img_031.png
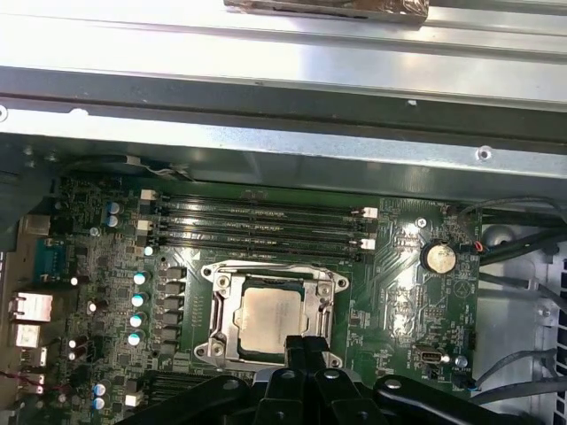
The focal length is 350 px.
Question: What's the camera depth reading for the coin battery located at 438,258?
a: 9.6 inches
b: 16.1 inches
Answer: a

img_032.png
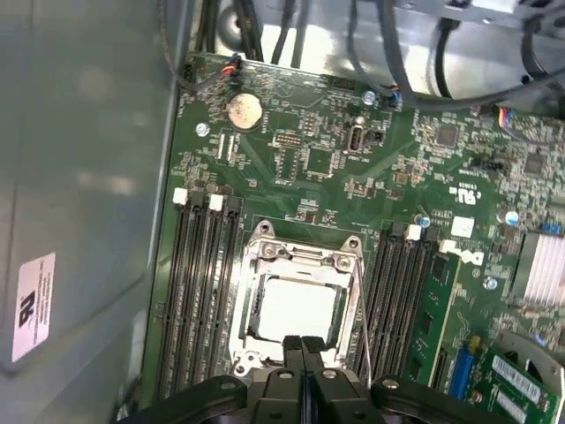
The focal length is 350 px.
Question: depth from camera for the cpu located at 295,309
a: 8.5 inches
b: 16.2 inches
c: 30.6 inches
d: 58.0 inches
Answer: a

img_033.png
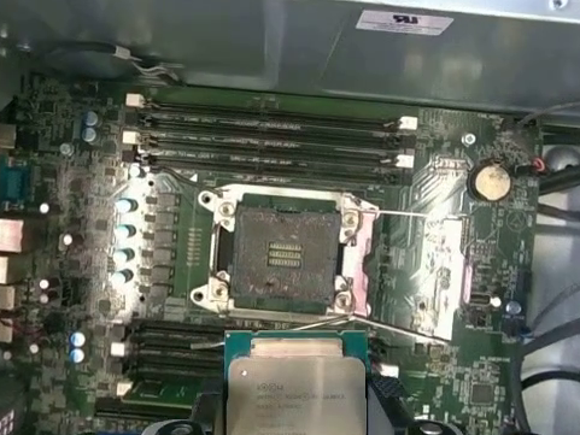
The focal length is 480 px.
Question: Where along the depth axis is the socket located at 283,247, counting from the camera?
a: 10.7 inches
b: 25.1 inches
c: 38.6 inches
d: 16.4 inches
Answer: a

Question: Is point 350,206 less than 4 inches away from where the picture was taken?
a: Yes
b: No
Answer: b

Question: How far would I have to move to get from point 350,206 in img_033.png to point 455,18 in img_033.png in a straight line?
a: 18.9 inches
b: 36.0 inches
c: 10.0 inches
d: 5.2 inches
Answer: d

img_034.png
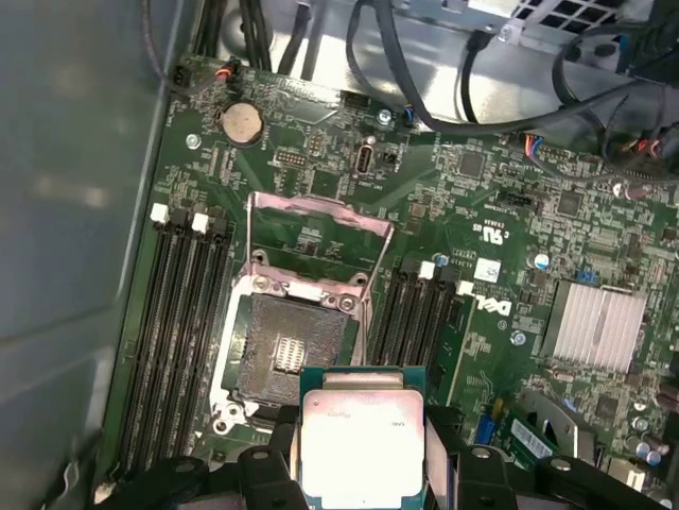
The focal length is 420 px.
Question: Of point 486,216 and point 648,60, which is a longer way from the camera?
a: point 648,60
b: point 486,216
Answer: b

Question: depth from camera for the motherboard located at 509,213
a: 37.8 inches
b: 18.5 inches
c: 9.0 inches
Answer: c

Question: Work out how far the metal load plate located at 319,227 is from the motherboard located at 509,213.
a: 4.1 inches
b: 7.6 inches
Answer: a

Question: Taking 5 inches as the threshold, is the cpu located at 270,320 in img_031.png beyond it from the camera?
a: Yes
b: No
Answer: a

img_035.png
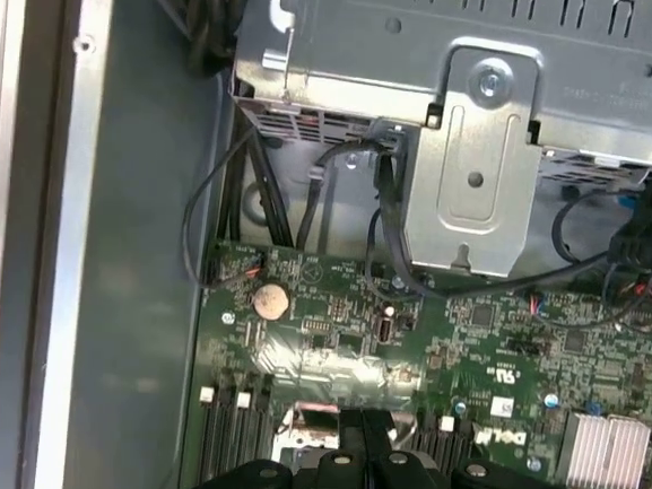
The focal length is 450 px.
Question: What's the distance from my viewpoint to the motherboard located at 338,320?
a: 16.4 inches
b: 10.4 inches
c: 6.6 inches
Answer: b

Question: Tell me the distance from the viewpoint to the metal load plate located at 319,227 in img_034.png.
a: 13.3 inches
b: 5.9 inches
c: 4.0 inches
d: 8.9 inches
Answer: d

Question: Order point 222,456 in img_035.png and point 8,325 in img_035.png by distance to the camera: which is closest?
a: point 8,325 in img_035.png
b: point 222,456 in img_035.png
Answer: a

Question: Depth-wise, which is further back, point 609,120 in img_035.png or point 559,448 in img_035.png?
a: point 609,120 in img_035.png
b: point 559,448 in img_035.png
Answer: b

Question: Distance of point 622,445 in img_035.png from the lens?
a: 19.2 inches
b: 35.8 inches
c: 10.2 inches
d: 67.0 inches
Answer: c

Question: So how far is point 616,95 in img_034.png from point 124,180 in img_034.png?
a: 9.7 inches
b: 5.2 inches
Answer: a

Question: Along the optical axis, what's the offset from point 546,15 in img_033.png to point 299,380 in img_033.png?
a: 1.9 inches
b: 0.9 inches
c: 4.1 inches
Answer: b

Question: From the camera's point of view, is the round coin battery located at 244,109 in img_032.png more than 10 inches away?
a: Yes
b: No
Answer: b

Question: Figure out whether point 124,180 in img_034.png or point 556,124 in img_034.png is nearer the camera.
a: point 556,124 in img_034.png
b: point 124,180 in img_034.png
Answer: b

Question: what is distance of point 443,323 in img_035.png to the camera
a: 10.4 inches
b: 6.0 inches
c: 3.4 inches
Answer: a

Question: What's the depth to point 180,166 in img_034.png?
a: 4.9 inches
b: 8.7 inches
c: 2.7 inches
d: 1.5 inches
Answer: b

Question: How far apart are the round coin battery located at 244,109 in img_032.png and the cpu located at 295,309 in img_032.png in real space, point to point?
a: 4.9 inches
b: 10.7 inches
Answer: a

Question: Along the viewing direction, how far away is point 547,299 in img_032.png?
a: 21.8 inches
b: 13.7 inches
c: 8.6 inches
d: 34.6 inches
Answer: c

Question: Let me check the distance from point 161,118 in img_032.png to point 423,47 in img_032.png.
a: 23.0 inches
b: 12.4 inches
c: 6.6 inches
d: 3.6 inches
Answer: c

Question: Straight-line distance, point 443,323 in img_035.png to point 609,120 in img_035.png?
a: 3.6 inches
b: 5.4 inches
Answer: b

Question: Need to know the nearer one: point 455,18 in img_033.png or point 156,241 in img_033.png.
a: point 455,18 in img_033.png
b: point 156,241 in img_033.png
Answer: a

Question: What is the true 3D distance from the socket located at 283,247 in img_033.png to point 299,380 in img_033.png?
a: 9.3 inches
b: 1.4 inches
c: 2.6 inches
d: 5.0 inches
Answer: d

